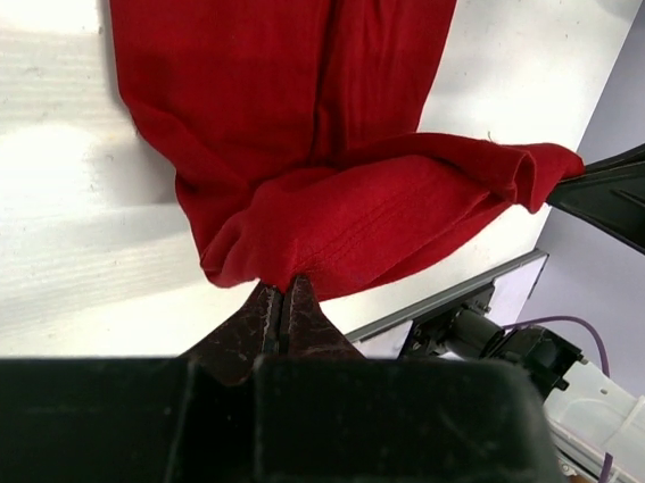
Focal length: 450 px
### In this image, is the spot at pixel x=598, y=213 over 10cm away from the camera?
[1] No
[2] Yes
2

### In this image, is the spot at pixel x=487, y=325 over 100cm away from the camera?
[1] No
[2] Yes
1

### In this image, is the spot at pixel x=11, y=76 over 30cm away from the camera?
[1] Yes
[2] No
2

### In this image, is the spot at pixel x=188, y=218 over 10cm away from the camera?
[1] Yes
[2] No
1

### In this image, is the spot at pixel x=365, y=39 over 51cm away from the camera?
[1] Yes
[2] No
2

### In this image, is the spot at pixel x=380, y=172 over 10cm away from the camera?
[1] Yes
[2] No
1

